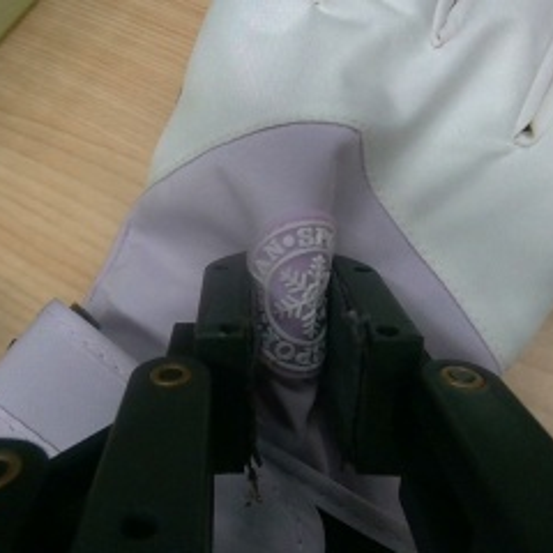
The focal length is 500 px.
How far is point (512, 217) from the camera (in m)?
0.114
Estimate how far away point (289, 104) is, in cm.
9.9
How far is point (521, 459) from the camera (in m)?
0.054
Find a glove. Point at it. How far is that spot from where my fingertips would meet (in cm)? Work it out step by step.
Where the fingertips would meet: pixel (276, 305), depth: about 11.2 cm
Glove: pixel (411, 134), depth: about 11.3 cm
Forward = object depth - fingertip depth = 11.3 - 11.2 = 0.1 cm
Right of the fingertips: about 3.1 cm
Down from the fingertips: about -3.8 cm
Distance = sqrt(forward^2 + right^2 + down^2) = sqrt(0.1^2 + 3.1^2 + (-3.8)^2) = 4.9 cm
